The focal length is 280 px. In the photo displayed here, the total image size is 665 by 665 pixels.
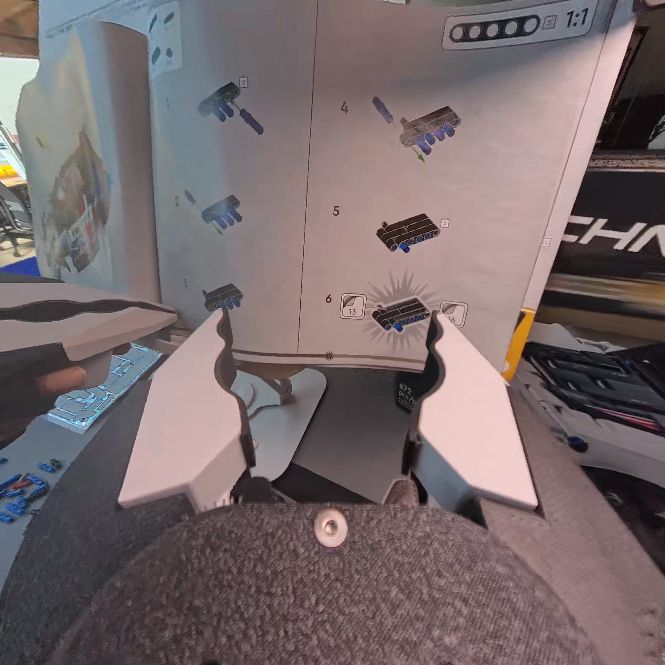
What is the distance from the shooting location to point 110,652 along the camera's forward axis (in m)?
0.037

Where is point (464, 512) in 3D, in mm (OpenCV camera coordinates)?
(30, 41, 63)

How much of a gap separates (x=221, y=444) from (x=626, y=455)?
246 mm

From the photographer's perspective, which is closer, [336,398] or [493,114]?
[493,114]

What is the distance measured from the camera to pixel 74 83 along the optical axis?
20.5 cm

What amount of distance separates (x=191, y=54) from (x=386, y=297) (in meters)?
0.171

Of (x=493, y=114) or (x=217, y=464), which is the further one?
(x=493, y=114)

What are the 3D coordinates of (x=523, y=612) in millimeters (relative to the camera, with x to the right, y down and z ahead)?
(28, 41, 41)

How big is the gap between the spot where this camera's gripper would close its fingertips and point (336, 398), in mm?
238

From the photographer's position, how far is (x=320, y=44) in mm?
142

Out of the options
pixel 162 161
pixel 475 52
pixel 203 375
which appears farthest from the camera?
pixel 162 161

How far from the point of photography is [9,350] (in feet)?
0.458

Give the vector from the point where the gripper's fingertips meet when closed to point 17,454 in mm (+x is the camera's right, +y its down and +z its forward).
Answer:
(-385, 164, 189)

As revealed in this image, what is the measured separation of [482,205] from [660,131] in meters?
0.660

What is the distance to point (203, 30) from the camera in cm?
14.7

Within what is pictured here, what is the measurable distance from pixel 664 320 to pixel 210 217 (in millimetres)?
247

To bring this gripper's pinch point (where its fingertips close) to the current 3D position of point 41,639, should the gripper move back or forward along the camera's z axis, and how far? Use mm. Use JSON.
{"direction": "back", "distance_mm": 112}

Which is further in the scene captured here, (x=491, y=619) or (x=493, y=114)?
(x=493, y=114)

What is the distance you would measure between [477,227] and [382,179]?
59 millimetres

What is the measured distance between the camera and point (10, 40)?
158.57 inches

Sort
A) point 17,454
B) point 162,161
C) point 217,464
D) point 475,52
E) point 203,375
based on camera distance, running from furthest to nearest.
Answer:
point 17,454, point 162,161, point 475,52, point 203,375, point 217,464

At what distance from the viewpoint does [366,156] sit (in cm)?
15.2

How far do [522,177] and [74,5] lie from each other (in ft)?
1.198

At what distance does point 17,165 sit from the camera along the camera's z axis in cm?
279.3

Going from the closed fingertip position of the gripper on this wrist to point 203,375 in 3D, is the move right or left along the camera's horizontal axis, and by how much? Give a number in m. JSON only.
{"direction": "left", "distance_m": 0.041}

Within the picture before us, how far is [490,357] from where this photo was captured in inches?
6.75

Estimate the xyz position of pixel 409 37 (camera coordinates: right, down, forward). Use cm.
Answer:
(3.9, -14.7, 13.9)
